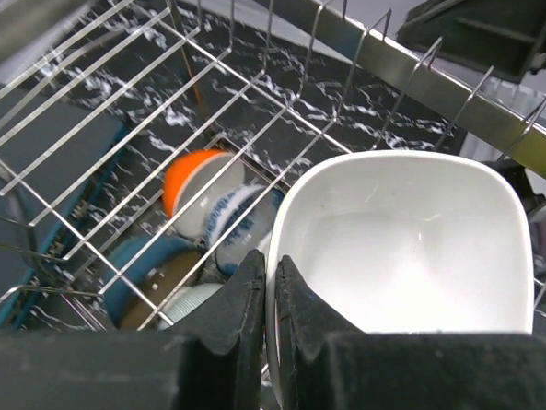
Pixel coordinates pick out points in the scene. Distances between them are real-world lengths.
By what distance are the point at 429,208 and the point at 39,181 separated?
1.838 ft

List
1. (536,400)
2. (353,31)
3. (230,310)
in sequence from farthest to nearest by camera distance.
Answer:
(353,31) → (230,310) → (536,400)

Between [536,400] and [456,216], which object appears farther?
[456,216]

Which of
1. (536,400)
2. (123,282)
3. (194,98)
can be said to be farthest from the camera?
(194,98)

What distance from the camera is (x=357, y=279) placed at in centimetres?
16.7

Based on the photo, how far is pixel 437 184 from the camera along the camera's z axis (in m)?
0.155

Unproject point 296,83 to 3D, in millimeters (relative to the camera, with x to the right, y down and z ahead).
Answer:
(41, -207, 681)

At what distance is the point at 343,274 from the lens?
0.166 meters

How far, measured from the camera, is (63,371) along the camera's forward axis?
1.24 inches

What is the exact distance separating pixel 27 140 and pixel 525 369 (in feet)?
2.246

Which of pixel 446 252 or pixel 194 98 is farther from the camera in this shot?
pixel 194 98

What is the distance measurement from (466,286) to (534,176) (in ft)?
1.104

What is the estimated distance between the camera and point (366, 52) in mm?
239

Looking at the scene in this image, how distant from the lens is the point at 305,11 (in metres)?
0.247

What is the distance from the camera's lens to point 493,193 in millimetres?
150

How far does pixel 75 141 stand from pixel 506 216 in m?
0.588

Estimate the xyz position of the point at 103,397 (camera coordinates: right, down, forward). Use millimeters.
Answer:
(-13, 15, 30)

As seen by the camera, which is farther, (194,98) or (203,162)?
(194,98)

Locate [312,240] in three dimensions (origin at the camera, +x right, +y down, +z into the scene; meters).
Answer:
(0.016, 0.015, 0.161)

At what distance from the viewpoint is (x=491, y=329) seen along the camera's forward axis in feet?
0.504

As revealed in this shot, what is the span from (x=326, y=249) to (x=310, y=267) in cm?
1.0

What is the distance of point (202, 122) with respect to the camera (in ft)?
2.132

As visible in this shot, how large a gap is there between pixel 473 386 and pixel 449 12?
0.265m
